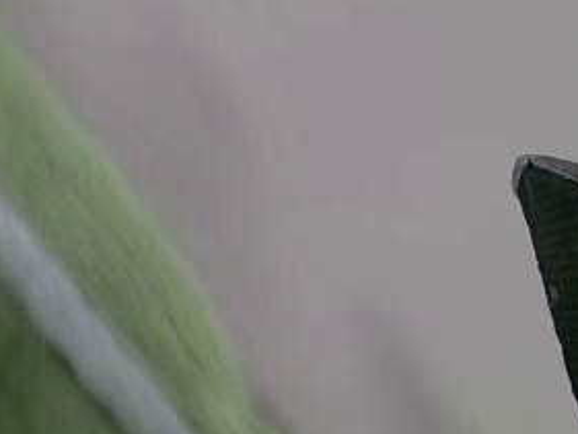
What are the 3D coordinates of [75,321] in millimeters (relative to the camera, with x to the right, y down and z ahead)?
(-34, 17, 128)

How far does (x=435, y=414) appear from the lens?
172 mm

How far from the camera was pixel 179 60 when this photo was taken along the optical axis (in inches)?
7.02

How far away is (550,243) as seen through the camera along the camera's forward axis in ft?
0.333

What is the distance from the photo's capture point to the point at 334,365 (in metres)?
0.165

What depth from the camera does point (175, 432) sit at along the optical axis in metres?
0.130

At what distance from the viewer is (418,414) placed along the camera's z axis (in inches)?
6.71

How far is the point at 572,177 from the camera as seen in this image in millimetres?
96

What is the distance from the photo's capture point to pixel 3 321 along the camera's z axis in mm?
121

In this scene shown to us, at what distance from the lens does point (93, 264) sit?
133 mm
